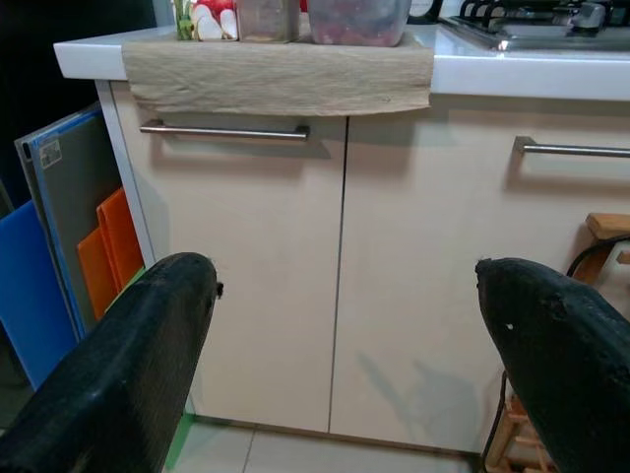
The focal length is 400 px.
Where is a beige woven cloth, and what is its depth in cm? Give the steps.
Location: (298, 79)
Edge pixels: (128, 76), (431, 74)
Apparent span = √((431 - 128)² + (76 - 74)²) = 303 px
Actual span ≈ 31.0 cm
Distance from the camera = focal length × actual span / apparent span = 400 × 31.0 / 303 = 40.9 cm
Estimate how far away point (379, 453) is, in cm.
83.0
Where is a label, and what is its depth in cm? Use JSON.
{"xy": [51, 150], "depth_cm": 43.2}
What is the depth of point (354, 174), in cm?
46.7
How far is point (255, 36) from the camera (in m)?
0.426
